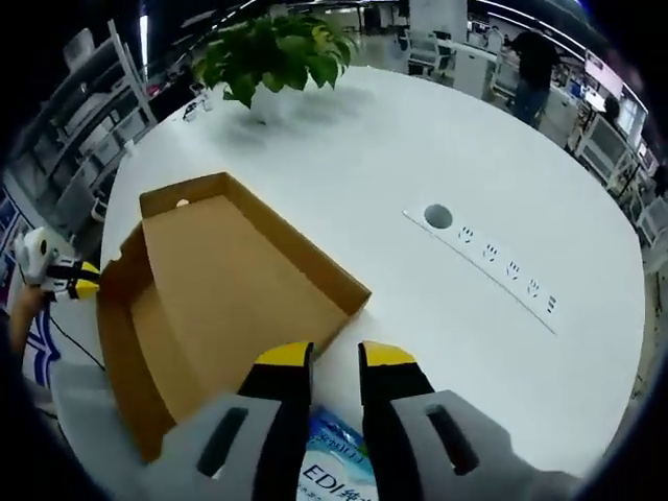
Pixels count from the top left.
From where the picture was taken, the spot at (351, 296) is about 205 millimeters away.
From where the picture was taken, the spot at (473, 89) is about 1699 millimeters away.
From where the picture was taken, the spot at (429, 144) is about 358 millimeters away.
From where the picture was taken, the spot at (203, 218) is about 272 millimeters away.
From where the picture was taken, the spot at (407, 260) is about 247 millimeters away.
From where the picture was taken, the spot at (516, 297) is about 198 millimeters away.
